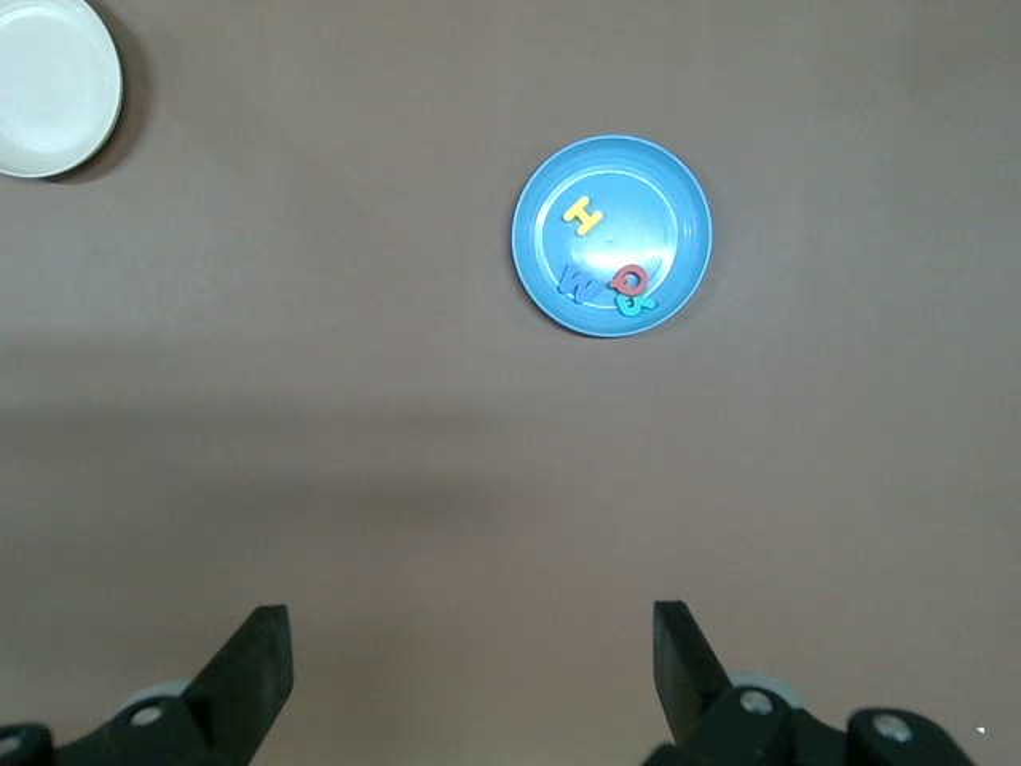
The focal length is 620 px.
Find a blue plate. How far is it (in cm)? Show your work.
Pixel: (611, 238)
Edges: (611, 136), (611, 335)
Span in pixels = 335 - 136 = 199 px
Physical span ~ 19.6 cm
Distance from the camera = focal length * physical span / span in pixels = 620 * 19.6 / 199 = 61.1 cm
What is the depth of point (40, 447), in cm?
68.4
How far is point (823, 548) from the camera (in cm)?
65.2
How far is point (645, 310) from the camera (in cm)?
62.7
